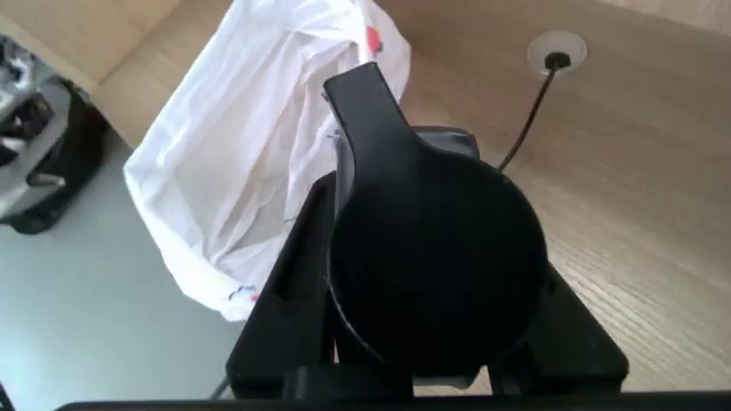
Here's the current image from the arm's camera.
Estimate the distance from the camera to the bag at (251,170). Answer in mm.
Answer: Depth: 423 millimeters.
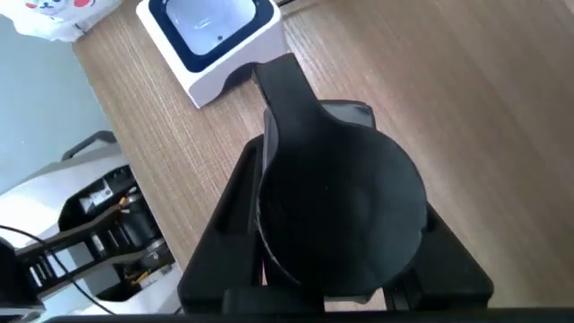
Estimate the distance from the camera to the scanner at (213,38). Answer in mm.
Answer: Depth: 241 millimeters.
